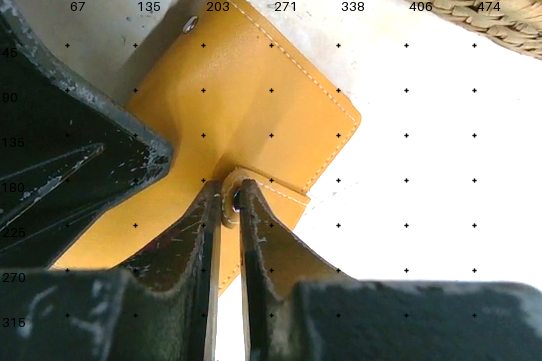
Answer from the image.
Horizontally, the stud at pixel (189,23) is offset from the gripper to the left.
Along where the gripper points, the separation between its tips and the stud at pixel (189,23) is 0.035 meters.
